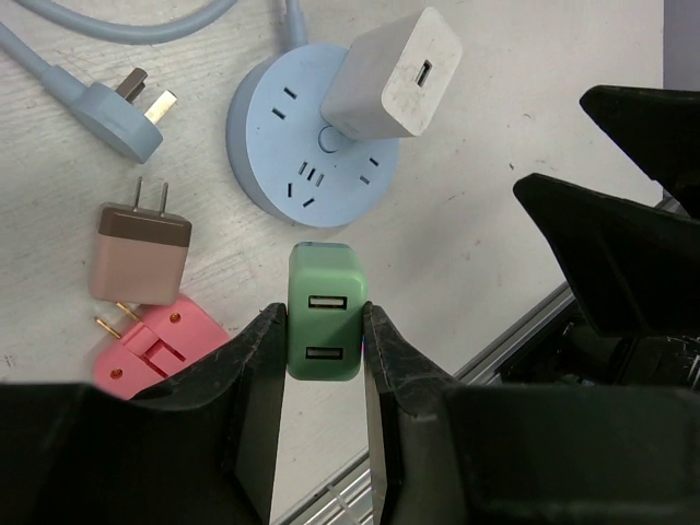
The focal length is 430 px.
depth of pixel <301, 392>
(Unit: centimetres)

9.1 centimetres

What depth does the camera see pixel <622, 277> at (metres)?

0.173 metres

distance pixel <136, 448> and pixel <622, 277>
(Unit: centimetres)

19.2 centimetres

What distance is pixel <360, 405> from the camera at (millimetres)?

33 millimetres

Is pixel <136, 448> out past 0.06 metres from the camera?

No

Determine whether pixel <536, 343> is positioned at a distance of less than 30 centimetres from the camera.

No

